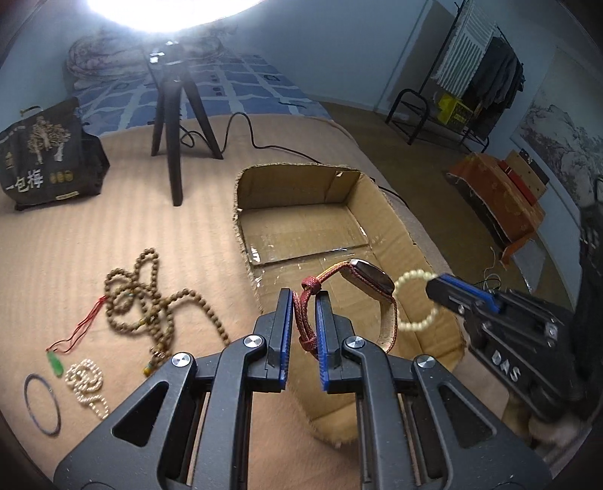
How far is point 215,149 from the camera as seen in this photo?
32.3 cm

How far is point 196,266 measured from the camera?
0.220m

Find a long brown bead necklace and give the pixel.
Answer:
(151, 302)

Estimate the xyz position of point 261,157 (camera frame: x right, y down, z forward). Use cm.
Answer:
(-6.7, -13.2, 36.2)

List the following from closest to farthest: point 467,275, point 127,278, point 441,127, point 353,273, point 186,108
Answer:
point 353,273, point 127,278, point 186,108, point 467,275, point 441,127

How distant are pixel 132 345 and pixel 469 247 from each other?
1275 millimetres

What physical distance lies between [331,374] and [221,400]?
38mm

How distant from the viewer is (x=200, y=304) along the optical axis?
0.197 metres

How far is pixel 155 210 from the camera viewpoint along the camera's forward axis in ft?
0.808

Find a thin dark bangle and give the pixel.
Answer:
(42,403)

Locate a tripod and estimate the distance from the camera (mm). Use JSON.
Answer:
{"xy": [177, 113], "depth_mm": 214}

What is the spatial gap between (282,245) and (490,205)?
4.927ft

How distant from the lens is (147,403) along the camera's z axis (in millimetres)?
46

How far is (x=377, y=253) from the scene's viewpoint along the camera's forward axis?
283mm

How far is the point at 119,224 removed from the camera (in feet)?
0.715

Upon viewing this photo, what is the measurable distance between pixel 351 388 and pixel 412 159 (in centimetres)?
157.0

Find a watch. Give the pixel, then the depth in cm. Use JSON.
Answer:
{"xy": [371, 281], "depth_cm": 12.0}

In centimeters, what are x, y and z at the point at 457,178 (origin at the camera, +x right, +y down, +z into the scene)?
(105.7, -40.1, 128.6)

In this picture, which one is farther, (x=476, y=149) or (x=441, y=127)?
(x=476, y=149)

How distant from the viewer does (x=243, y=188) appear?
0.245m

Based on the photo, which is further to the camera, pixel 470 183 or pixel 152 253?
pixel 470 183

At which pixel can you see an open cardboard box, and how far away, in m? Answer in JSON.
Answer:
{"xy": [302, 181], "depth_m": 0.275}

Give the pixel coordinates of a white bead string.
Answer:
[85,381]
